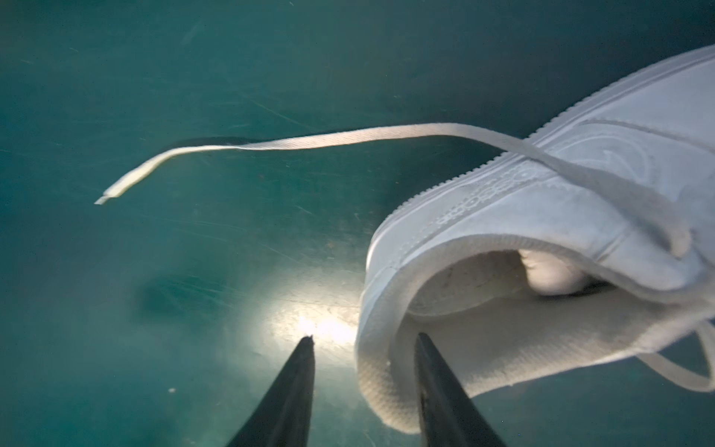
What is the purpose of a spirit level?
A spirit level is used to check whether a surface is perfectly horizontal or vertical.

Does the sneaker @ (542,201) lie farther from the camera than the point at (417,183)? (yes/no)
no

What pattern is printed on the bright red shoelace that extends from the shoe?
The shoelace is not bright red; it is plain and whitish.

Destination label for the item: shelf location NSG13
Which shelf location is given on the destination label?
Shelf location NSG13

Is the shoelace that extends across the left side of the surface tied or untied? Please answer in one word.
Untied

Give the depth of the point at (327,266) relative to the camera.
21.2cm

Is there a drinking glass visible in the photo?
No, there is no drinking glass visible in the photo.

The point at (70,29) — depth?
22.5cm

